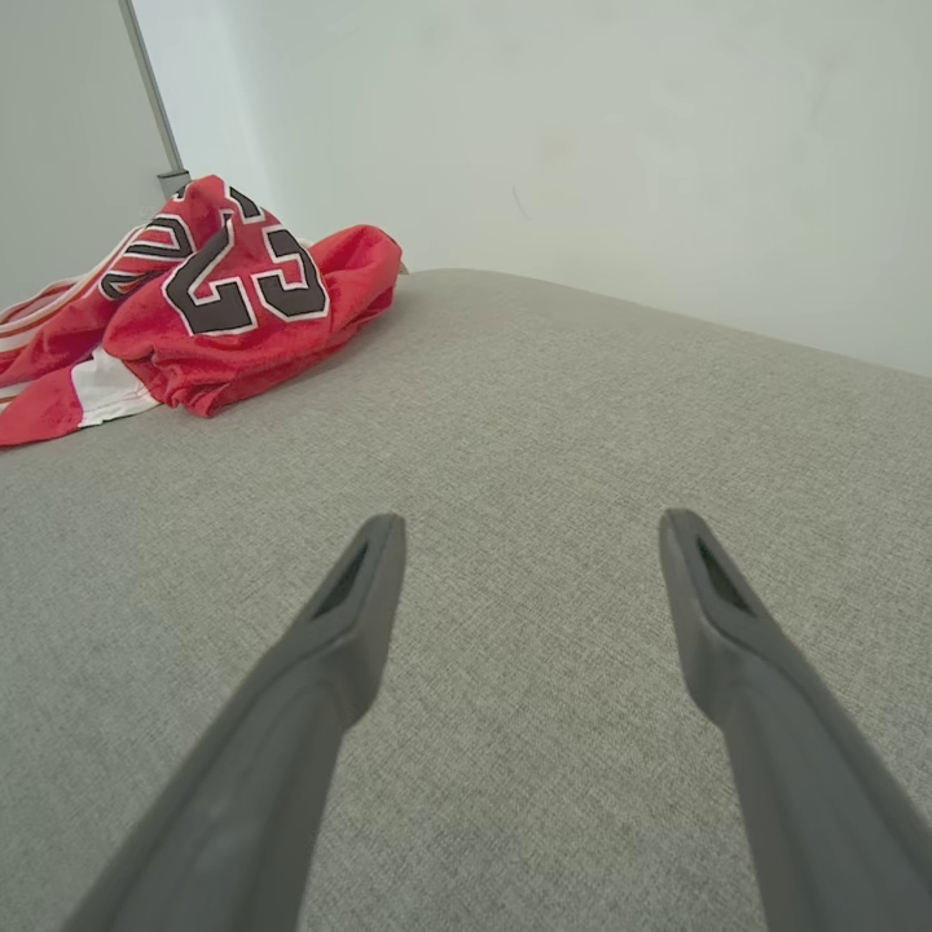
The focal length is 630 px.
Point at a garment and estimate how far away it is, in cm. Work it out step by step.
Pixel: (218, 306)
Edges: (123, 240), (231, 402)
Apparent size = sqrt((231 - 123)^2 + (402 - 240)^2) = 195 px
Actual size: about 10.7 cm
Depth = focal length * actual size / apparent size = 630 * 10.7 / 195 = 34.6 cm
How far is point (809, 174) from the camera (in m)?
0.49
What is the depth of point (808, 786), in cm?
6.5
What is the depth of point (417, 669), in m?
0.20
